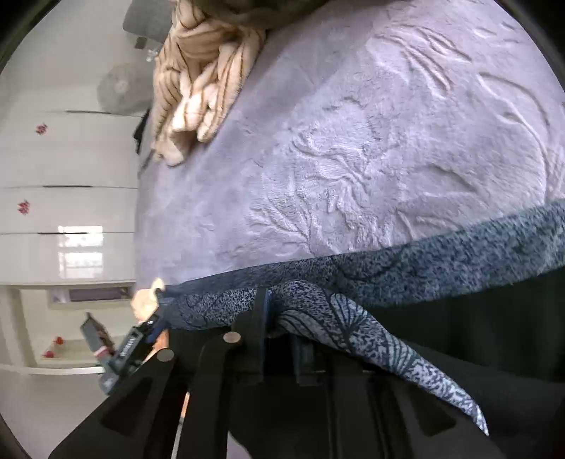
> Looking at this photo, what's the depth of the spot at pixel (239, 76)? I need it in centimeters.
21.5 cm
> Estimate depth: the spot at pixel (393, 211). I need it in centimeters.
10.0 cm
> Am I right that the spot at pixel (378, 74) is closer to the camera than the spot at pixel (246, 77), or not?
Yes
